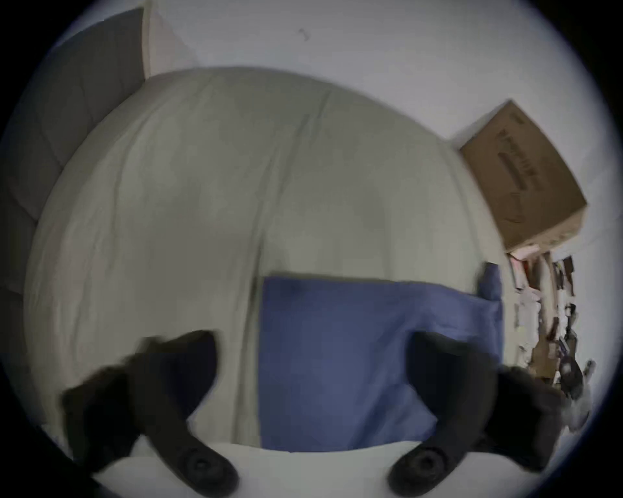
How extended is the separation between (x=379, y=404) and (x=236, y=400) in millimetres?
164

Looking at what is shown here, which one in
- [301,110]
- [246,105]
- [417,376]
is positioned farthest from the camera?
[301,110]

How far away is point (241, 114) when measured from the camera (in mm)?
273

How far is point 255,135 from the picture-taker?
26.0 cm

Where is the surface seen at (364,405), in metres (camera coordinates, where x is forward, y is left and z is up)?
(0.159, -0.062, -0.181)

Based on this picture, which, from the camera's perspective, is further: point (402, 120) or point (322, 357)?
point (402, 120)

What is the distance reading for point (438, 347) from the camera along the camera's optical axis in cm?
6.1

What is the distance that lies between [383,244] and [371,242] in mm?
22

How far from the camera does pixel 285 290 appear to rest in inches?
7.35

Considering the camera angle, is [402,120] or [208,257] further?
[402,120]

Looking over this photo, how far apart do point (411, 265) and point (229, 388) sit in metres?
0.285

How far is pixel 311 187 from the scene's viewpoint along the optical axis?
0.818ft

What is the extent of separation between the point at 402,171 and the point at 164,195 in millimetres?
428

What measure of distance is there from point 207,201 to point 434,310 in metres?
0.350

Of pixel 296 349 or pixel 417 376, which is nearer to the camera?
pixel 417 376

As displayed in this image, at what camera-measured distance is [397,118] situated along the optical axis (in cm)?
49.0

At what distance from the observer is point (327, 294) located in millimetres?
197

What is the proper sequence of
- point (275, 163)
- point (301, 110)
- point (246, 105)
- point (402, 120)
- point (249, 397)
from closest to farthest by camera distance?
point (249, 397), point (275, 163), point (246, 105), point (301, 110), point (402, 120)

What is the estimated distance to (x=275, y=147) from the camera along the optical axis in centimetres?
26.1

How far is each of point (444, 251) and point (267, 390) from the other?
0.358 metres

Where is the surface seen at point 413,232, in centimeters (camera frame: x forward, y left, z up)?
(28.1, -17.2, 3.0)

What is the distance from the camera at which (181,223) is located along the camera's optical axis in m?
0.179

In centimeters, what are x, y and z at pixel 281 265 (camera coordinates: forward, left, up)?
(19.8, 3.3, -1.7)
